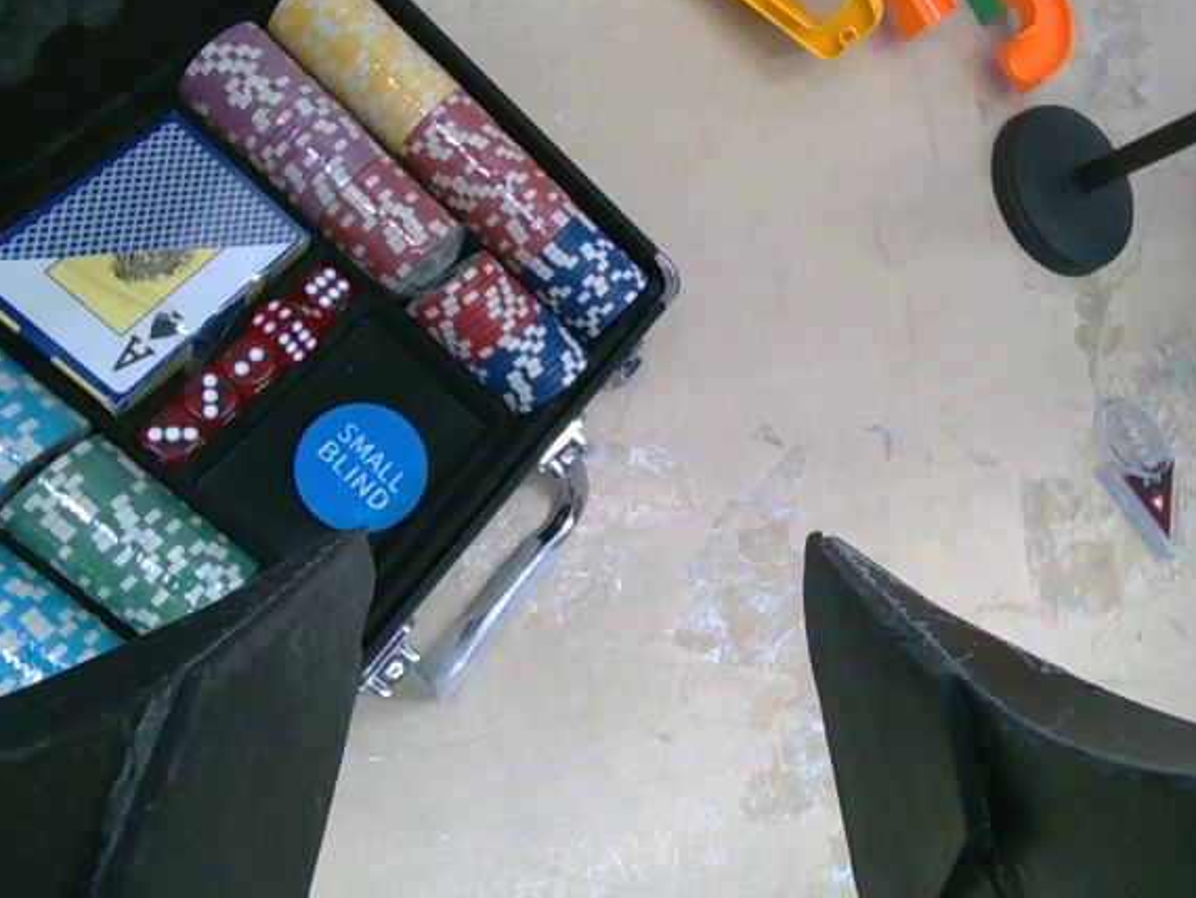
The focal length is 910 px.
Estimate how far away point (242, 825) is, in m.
0.10
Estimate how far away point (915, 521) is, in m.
0.47
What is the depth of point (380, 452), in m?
0.35
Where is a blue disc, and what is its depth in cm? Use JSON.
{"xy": [357, 456], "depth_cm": 34.5}
